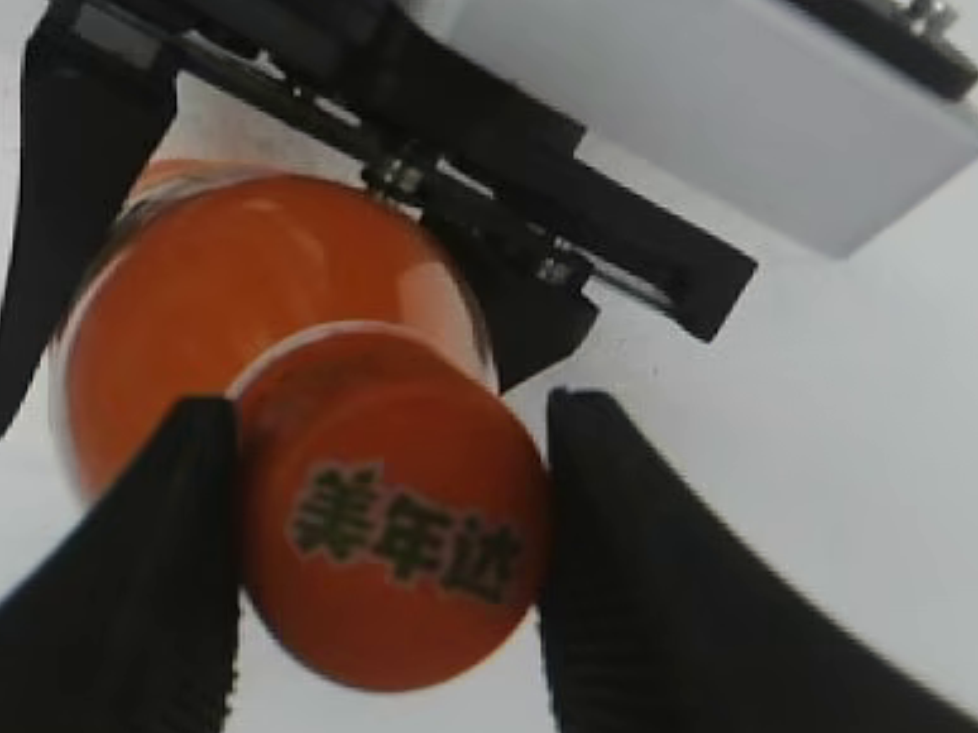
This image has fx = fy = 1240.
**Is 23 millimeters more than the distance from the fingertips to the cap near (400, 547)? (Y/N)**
Y

